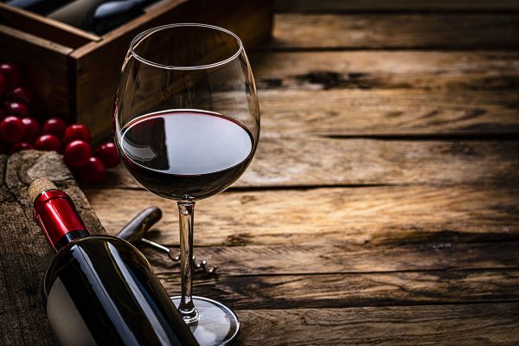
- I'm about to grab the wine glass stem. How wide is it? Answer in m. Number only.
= 0.009
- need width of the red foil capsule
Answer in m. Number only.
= 0.028
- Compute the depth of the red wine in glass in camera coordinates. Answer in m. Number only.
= 0.816
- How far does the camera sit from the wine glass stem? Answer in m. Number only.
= 0.890
